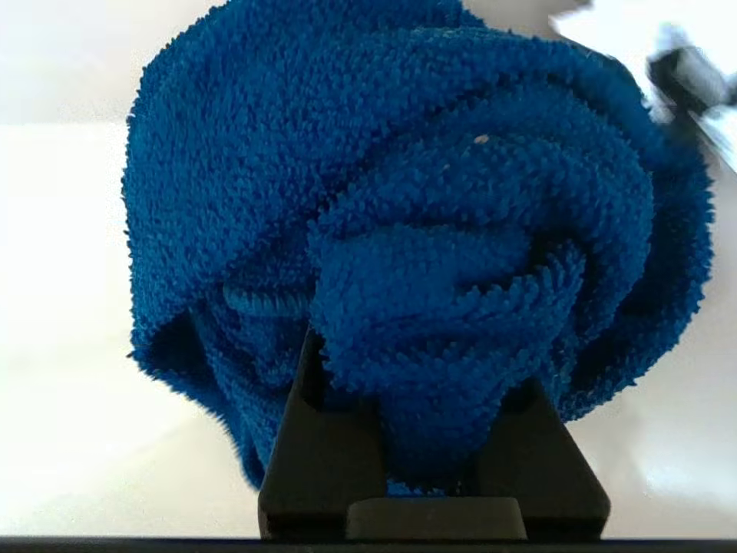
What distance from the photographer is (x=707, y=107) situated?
116 mm

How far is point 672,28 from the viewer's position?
0.378ft

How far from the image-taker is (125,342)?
181 mm

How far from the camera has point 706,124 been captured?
11.7cm

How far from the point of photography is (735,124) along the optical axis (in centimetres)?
11.6

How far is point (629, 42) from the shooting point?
0.122m

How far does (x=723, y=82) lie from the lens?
0.375ft
